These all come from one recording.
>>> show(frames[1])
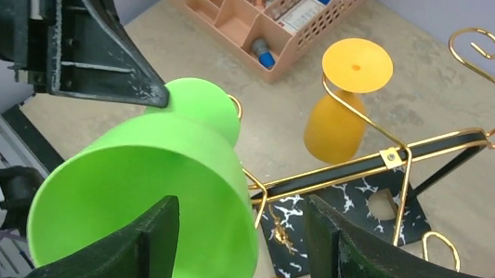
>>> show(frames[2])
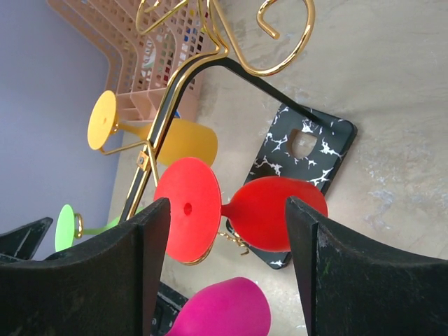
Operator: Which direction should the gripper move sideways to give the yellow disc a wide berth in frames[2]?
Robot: right
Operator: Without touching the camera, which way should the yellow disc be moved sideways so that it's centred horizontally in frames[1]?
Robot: left
